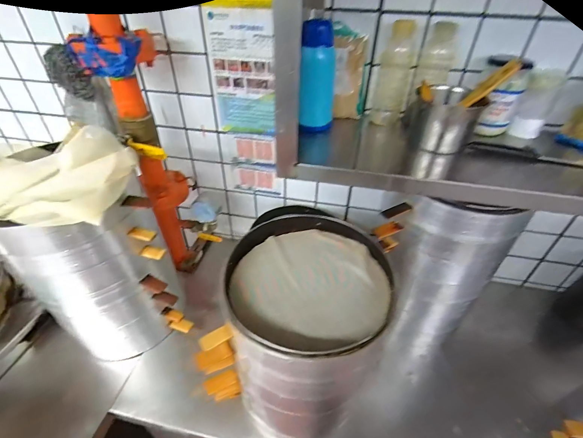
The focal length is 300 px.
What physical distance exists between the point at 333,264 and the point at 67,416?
0.866m

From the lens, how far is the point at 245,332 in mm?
420

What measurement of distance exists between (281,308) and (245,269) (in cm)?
10.2

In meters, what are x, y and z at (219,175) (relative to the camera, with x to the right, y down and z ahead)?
(-0.237, -0.145, 1.001)

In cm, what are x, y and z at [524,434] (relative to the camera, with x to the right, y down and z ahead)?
(51.5, 47.6, 66.7)

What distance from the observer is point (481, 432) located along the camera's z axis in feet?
2.253

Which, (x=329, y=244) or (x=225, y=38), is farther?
(x=225, y=38)

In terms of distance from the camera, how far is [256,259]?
561 millimetres

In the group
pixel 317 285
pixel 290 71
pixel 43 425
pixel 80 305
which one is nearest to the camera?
pixel 290 71

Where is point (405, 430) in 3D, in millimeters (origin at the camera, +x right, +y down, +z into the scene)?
(263, 488, 698)

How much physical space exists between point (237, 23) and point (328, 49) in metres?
0.263

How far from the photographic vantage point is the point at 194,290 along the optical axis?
108.9 centimetres

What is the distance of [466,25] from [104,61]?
81.0 centimetres

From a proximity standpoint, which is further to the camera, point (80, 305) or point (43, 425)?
point (43, 425)

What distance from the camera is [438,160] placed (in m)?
0.649

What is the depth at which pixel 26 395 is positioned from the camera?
0.782 metres

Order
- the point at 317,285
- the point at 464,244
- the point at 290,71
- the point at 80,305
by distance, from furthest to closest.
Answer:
the point at 80,305
the point at 464,244
the point at 317,285
the point at 290,71

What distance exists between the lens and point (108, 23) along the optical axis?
0.629 m

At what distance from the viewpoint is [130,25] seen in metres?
0.757

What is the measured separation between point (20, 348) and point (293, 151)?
2.891 feet

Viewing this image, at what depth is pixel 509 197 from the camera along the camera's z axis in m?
0.514

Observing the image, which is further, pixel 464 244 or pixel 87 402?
pixel 87 402

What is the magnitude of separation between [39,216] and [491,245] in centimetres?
82.3
